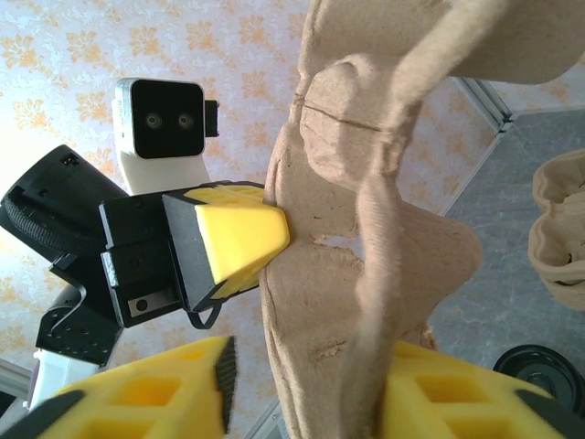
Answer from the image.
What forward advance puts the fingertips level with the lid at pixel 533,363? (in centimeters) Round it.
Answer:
23 cm
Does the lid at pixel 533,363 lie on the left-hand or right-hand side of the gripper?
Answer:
right
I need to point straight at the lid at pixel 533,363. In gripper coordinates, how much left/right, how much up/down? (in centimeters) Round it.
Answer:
27 cm right, 26 cm down
